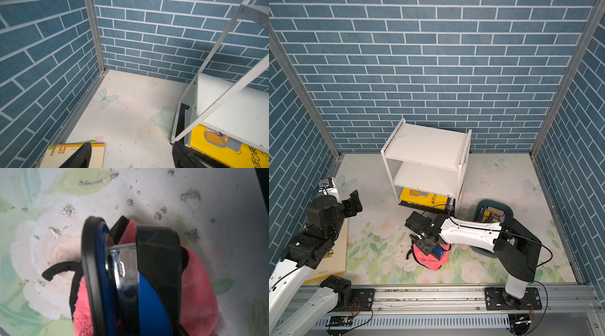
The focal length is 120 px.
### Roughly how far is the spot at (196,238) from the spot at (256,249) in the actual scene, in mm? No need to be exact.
68 mm

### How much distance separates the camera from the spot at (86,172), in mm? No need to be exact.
120 mm

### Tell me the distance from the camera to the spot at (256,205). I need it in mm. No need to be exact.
126 mm

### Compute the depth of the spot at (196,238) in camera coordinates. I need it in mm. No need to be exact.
129 mm

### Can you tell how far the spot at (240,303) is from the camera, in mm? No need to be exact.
139 mm

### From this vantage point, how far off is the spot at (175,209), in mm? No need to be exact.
125 mm

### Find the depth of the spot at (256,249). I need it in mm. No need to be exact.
132 mm

